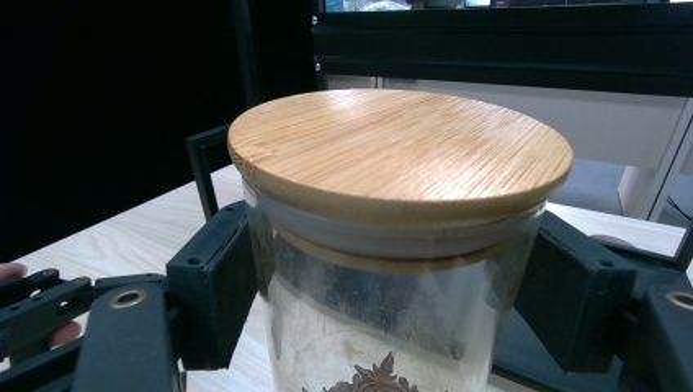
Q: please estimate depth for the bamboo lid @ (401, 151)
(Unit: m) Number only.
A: 0.064
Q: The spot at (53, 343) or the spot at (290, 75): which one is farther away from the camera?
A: spot at (290, 75)
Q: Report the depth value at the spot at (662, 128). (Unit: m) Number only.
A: 1.286
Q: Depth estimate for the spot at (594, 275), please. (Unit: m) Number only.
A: 0.067
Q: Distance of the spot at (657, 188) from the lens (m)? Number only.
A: 1.366
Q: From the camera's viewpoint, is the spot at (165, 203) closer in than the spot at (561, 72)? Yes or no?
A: No.
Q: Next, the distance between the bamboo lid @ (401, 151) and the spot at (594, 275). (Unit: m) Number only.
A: 0.044
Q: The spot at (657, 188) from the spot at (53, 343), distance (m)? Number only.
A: 1.807
